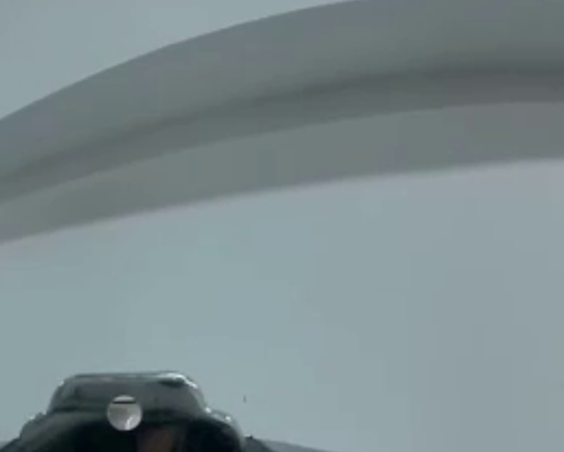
1. how far away is the spot at column 396, row 363 from the camera in this shot
(A) 94.2 centimetres (B) 64.6 centimetres (C) 44.3 centimetres
C
2. Which is farther out, the spot at column 435, row 352 or the spot at column 393, row 119?
(A) the spot at column 435, row 352 (B) the spot at column 393, row 119
B
3. Guess how far the spot at column 53, row 148 is from the lens.
(A) 36.2 centimetres (B) 53.4 centimetres
B
4. Is the spot at column 34, row 341 less than 100 centimetres out from the lens?
(A) No (B) Yes
B
5. What's the camera depth reading for the spot at column 299, row 306?
(A) 46.8 centimetres (B) 157.3 centimetres (C) 85.8 centimetres (D) 288.4 centimetres
A
6. How far is the spot at column 299, row 306 away from the spot at column 34, row 341?
(A) 46.8 centimetres (B) 30.4 centimetres
A
